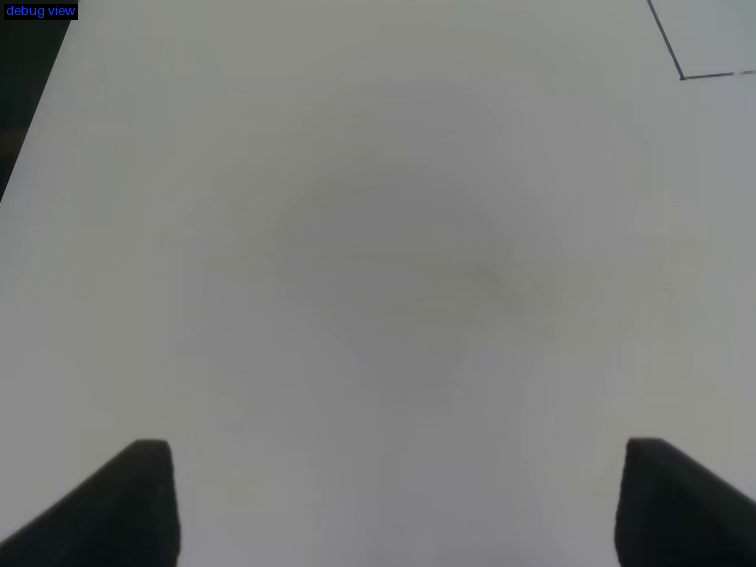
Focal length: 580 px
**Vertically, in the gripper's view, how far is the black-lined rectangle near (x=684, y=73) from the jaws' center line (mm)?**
Nudge it 42 millimeters up.

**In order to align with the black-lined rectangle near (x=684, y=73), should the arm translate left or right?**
Looks like right.

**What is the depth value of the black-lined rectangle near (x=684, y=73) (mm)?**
Around 446 millimeters.

